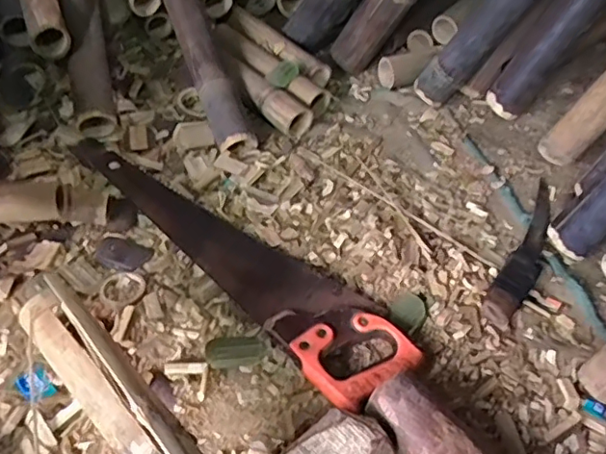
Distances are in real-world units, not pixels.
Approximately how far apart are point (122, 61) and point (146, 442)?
2.401 feet

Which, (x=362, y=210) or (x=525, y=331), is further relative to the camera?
(x=362, y=210)

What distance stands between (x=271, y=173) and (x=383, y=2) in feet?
1.15

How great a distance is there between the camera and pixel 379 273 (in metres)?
0.72

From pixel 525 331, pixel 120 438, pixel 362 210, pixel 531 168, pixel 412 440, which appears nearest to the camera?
pixel 120 438

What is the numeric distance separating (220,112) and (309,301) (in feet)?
1.08

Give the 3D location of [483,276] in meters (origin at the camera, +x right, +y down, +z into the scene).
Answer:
(0.229, 0.063, 0.719)

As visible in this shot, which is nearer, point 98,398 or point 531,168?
point 98,398

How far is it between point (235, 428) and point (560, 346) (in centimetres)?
38.3

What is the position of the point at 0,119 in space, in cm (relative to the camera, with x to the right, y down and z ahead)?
(-46.1, -16.4, 87.3)

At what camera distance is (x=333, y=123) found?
91.2 centimetres

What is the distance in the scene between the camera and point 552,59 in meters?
0.86

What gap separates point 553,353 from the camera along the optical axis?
0.65 metres

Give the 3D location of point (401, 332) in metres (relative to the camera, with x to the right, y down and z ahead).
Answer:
(0.111, 0.119, 0.641)

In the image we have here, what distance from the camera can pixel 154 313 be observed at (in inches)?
25.84

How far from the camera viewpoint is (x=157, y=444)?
0.47 metres

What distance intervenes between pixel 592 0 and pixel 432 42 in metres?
0.28

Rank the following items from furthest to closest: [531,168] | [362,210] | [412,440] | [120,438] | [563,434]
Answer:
[531,168] > [362,210] > [563,434] > [412,440] > [120,438]

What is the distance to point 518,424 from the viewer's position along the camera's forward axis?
0.60 meters

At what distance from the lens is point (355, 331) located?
0.65 m

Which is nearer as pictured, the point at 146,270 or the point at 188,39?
the point at 146,270

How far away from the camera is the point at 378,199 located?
79.1 cm

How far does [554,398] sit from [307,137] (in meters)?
0.50
